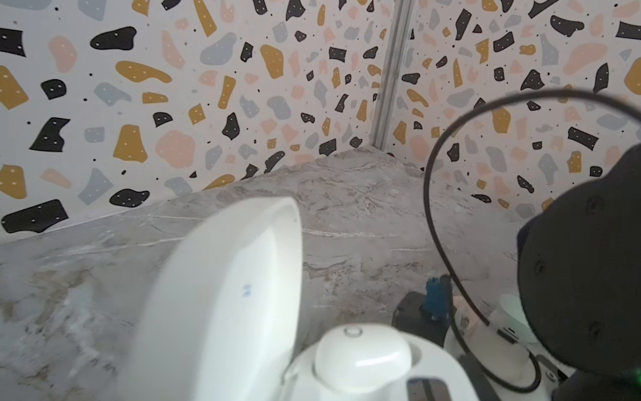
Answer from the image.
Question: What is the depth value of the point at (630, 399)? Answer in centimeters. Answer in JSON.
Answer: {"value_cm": 13.4}

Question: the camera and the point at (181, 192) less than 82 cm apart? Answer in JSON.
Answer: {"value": true}

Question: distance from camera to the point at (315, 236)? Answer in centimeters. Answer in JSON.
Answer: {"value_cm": 53.3}

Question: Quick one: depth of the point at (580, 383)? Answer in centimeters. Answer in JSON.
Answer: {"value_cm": 15.8}

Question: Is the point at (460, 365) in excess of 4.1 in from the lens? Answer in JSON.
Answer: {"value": false}

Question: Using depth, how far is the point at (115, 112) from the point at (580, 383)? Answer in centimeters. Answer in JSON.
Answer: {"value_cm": 54.7}

